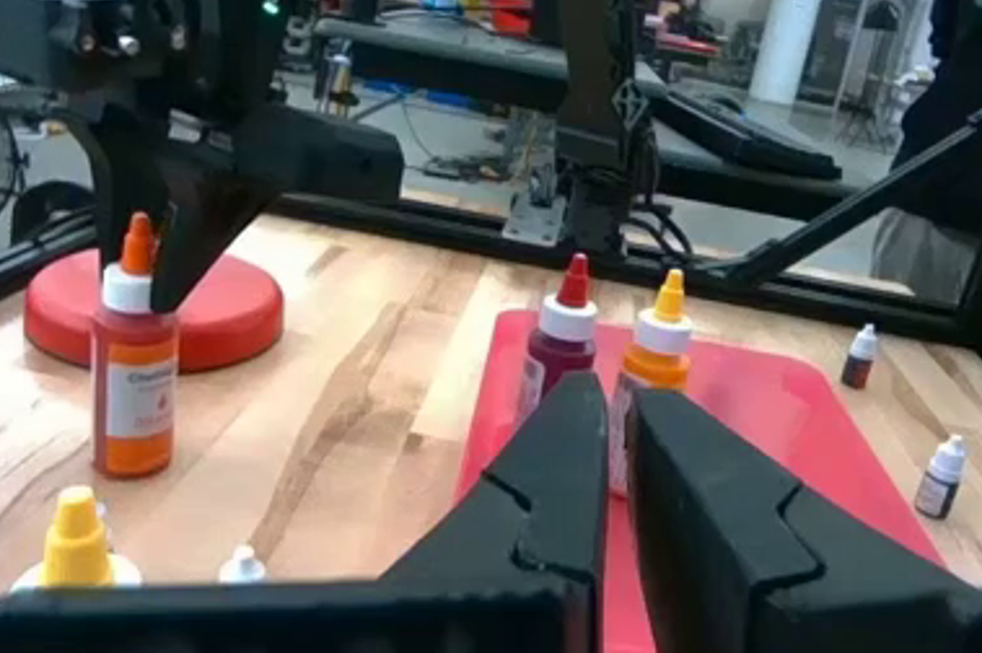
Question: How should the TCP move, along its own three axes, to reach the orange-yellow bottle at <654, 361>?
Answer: 42 mm right / 134 mm down / 286 mm forward.

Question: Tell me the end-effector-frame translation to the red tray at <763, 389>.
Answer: 119 mm right / 189 mm down / 359 mm forward.

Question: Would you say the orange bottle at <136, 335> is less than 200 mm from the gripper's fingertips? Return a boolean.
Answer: False

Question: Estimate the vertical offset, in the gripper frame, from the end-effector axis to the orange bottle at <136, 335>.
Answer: 95 mm down.

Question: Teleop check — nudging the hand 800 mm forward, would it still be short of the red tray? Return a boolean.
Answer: False

